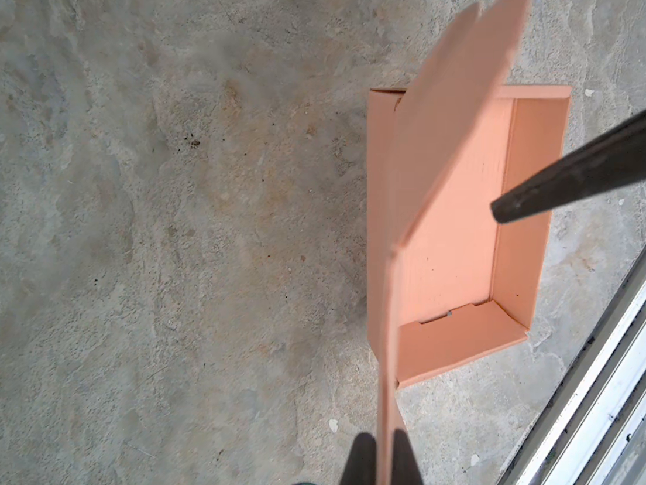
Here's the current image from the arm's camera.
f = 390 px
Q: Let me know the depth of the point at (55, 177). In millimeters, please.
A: 306mm
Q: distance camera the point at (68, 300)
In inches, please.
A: 12in
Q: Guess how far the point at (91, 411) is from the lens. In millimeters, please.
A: 313mm
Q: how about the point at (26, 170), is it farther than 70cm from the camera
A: no
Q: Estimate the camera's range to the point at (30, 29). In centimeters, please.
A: 30cm
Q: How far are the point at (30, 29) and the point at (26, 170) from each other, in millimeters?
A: 91mm
